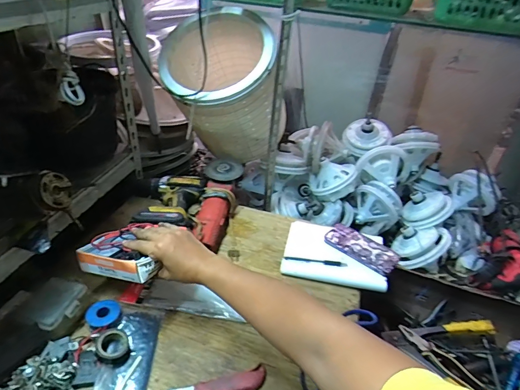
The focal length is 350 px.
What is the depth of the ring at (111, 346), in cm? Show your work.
Edges: (113, 327), (113, 365)
Real size ≈ 6.0 cm
Size in pixels = 365 - 327 = 38 px
Depth = focal length · real size / size in pixels = 350 · 6.0 / 38 = 55.3 cm
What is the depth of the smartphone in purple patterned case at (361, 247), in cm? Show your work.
Edges: (329, 230), (394, 268)
Real size ≈ 17.2 cm
Size in pixels = √((394 - 329)² + (268 - 230)²) = 75 px
Depth = focal length · real size / size in pixels = 350 · 17.2 / 75 = 80.3 cm
